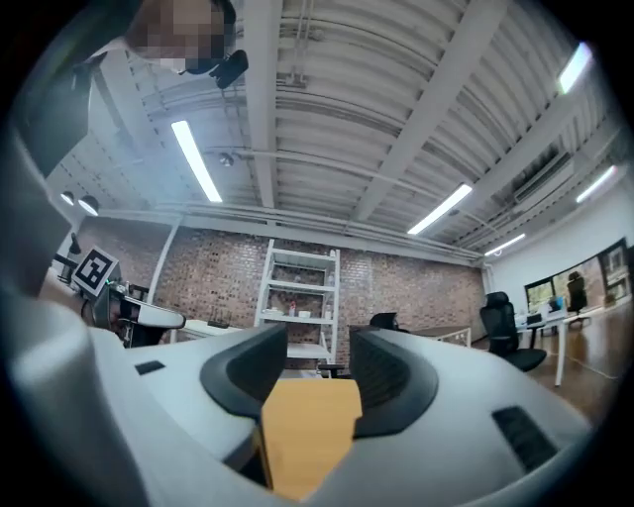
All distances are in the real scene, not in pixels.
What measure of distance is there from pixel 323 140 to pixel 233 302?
2.807 m

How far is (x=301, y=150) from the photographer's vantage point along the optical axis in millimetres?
1795

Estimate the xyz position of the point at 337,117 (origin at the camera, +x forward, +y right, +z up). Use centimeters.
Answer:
(135.3, 23.8, 151.3)

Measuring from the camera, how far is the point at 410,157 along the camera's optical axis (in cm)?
142.5

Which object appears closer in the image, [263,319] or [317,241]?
[263,319]

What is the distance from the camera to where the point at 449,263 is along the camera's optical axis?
12.002ft

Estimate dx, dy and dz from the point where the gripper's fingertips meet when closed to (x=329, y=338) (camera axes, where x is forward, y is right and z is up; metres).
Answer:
(2.252, 0.233, -1.427)

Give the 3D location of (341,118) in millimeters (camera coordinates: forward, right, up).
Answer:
(1358, 284, 1506)

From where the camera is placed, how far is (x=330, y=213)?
3096 millimetres

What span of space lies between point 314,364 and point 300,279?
1468 millimetres

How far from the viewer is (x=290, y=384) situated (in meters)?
0.600

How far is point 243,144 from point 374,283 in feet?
10.834

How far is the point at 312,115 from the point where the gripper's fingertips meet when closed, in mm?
2014

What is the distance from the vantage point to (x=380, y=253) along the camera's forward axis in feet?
10.589

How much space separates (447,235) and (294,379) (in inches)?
185.76

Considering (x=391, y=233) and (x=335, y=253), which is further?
(x=391, y=233)

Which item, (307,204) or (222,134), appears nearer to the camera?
(222,134)

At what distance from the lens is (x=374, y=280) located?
9.625 feet

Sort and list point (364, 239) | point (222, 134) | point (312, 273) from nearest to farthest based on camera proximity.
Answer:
point (222, 134) < point (312, 273) < point (364, 239)

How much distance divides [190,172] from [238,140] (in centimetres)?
129.5

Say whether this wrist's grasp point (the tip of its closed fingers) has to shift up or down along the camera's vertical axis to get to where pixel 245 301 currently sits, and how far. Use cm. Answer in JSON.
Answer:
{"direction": "down", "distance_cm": 79.6}

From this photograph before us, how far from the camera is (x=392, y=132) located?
4.658 feet

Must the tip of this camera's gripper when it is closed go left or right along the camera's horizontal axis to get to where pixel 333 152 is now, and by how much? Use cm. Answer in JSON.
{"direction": "right", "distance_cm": 23.8}

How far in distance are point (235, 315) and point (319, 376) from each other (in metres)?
1.643

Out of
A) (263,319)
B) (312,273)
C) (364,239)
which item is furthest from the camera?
(364,239)

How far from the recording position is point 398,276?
309.1 cm

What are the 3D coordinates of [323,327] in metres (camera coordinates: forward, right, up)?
(2.361, 0.122, -1.267)
